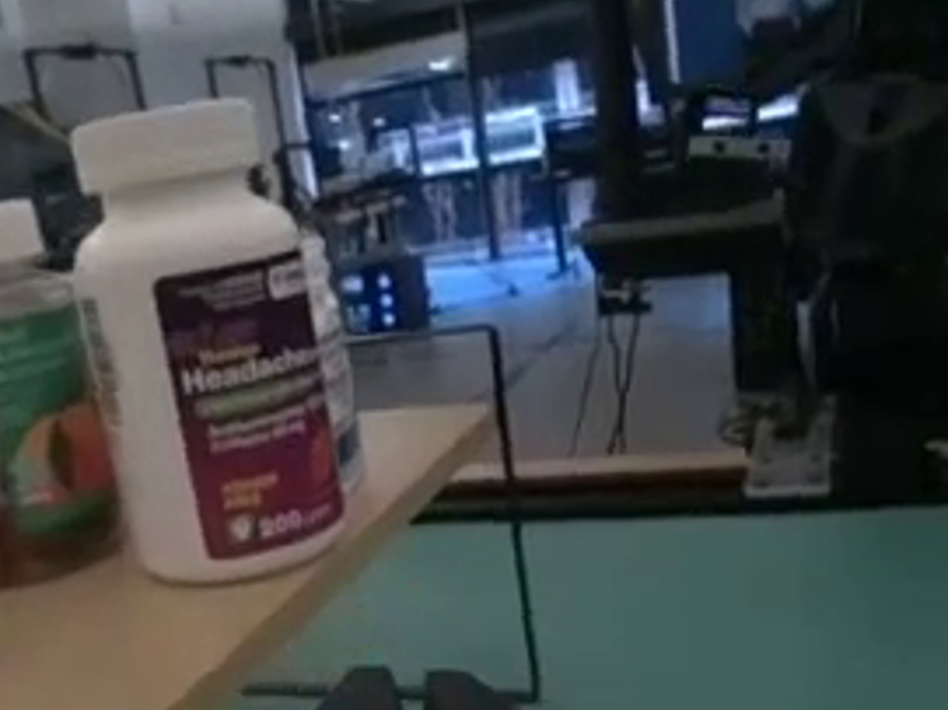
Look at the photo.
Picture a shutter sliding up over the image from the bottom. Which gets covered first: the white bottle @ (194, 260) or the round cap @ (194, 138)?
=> The white bottle.
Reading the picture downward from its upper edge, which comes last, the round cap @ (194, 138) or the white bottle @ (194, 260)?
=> The white bottle.
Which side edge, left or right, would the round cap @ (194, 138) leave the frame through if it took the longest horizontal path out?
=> Right.
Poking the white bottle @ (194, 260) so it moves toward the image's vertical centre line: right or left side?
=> Left.
